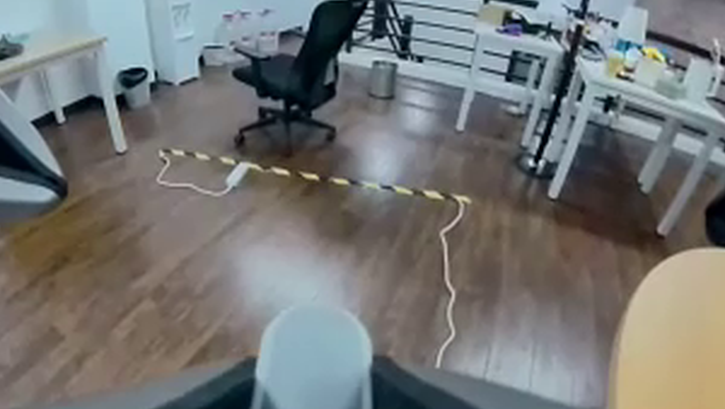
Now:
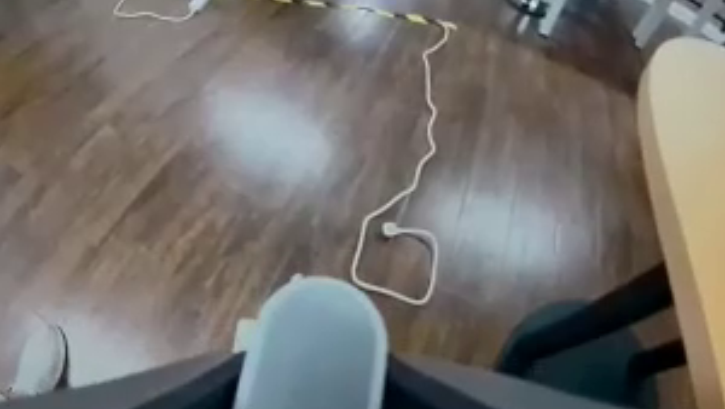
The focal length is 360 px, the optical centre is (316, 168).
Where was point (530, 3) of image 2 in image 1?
[538, 165]
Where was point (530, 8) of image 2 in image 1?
[538, 170]
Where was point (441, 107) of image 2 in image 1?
[459, 287]
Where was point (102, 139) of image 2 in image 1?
[144, 311]
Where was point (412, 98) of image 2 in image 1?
[431, 279]
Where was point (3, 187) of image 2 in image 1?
[45, 346]
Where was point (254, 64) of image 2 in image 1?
[287, 244]
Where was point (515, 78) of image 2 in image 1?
[528, 249]
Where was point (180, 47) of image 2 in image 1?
[218, 223]
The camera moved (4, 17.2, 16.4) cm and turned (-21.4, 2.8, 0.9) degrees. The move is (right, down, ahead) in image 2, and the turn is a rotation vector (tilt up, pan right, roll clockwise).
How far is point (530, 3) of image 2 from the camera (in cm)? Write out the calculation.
In image 1: (538, 165)
Lens distortion: too large to triangulate
Depth: about 190.3 cm
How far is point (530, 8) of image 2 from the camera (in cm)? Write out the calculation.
In image 1: (538, 170)
Lens distortion: too large to triangulate
Depth: about 190.9 cm
